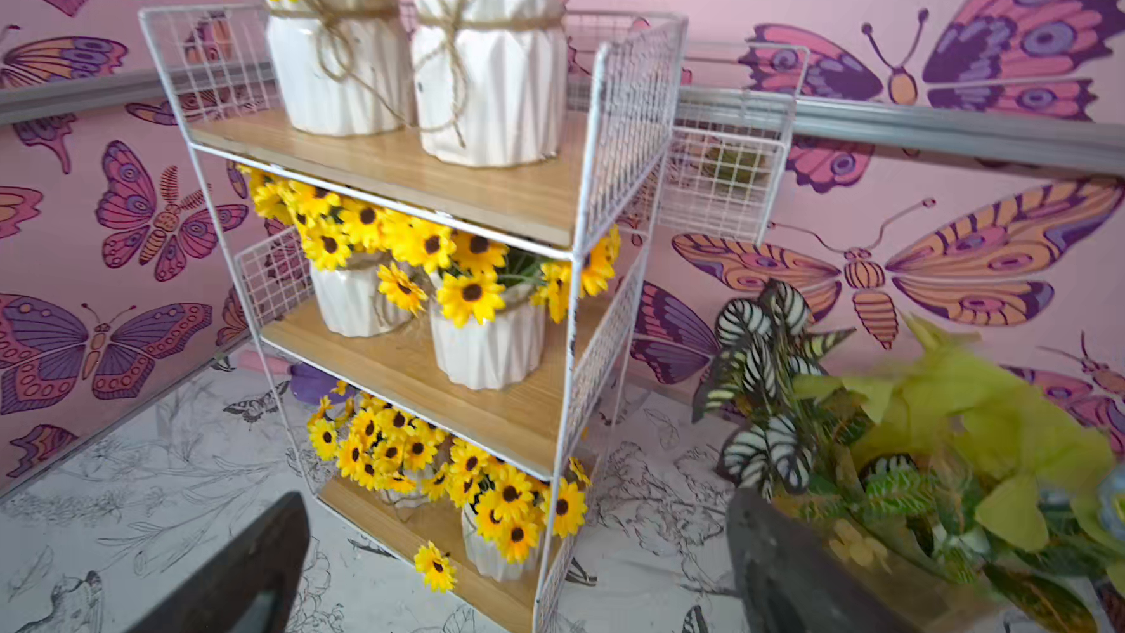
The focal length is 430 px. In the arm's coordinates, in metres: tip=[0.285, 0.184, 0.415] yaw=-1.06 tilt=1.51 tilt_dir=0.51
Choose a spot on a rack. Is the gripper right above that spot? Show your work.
Rack: at (546, 207)
Spot straight below the gripper: below the image
Gap right in the image ≈ 0.013 m
Gap up in the image ≈ 0.131 m
Image right, in the arm's axes = (cos(yaw), sin(yaw)) = (cos(-1.06), sin(-1.06)) = (0.489, -0.872)
Image up, in the arm's axes = (-sin(yaw), cos(yaw)) = (0.872, 0.489)
Move = gap right * image right + gap up * image up = 0.013 * (0.489, -0.872) + 0.131 * (0.872, 0.489) = (0.121, 0.053) m
New position = tip + move = (0.285, 0.184) + (0.121, 0.053) = (0.406, 0.237) m
Distance to move = sqrt(0.121^2 + 0.053^2) = 0.132 m
Lined up (within 0.02 m)? 0.132 >= 0.02, so no
